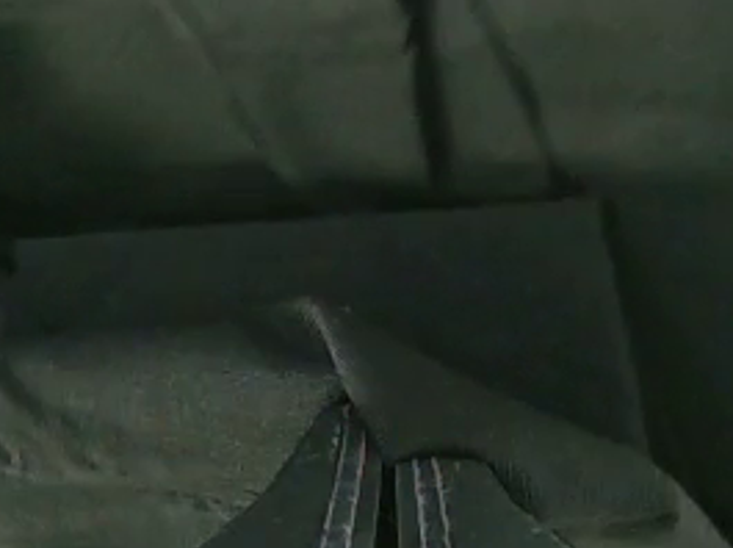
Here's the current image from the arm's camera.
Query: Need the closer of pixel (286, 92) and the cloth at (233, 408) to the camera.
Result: Looks like the cloth at (233, 408).
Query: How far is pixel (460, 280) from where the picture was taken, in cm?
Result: Around 17.6 cm.
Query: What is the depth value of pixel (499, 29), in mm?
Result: 165 mm.
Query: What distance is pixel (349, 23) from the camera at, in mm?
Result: Estimated at 175 mm.
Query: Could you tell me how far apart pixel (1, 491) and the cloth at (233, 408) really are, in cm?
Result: I'd say 4.9 cm.
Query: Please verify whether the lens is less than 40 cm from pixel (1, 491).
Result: Yes
